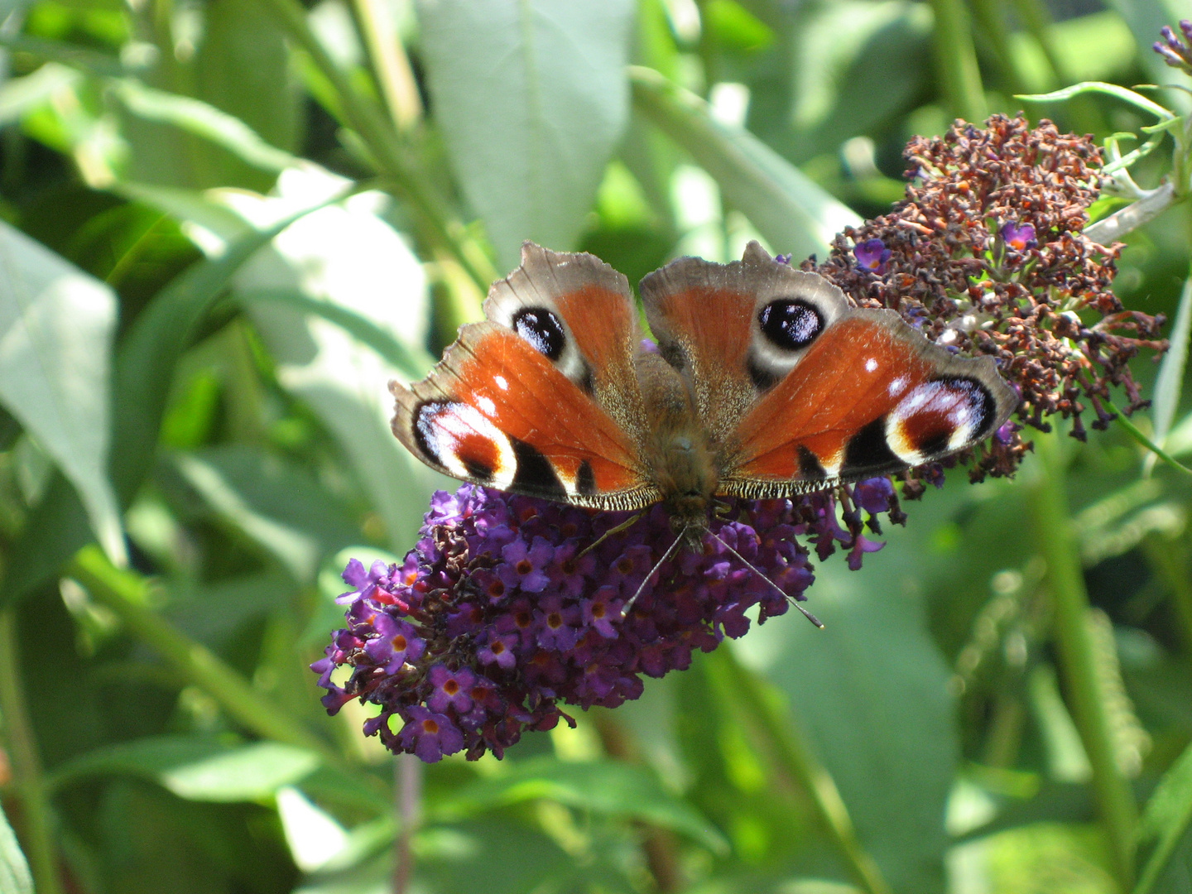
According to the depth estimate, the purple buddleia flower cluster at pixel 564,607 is 139 mm from the camera.
